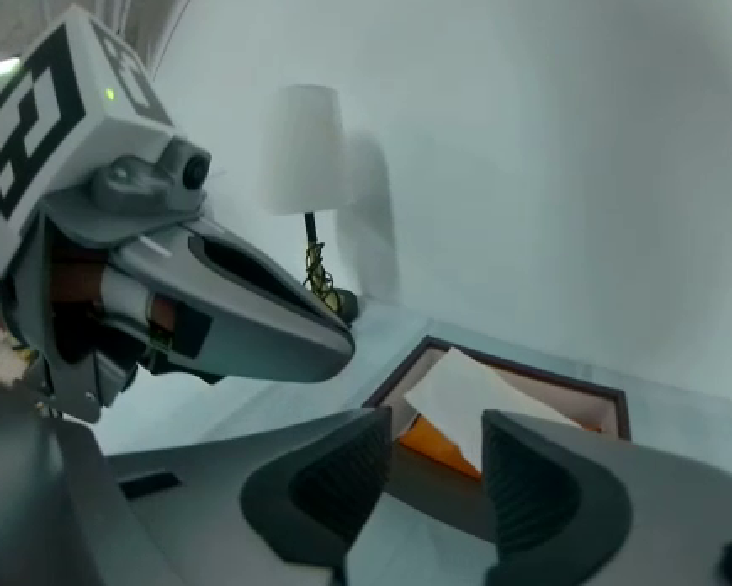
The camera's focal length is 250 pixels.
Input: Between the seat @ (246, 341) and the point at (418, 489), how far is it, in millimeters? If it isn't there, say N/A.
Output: N/A
